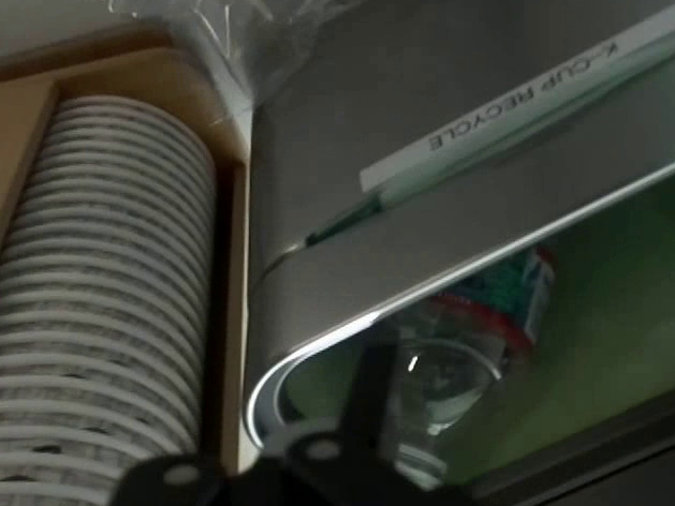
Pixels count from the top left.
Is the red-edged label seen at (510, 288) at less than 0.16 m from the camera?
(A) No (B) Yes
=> (A)
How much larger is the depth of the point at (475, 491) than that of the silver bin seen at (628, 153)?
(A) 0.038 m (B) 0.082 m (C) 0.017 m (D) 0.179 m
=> (B)
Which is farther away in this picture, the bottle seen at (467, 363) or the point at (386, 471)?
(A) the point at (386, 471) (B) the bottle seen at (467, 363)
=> (B)
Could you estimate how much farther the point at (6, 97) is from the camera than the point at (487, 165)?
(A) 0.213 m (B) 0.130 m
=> (B)
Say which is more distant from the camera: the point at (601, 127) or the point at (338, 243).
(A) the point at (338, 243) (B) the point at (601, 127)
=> (A)
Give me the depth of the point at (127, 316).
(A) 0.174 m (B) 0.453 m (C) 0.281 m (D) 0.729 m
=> (C)
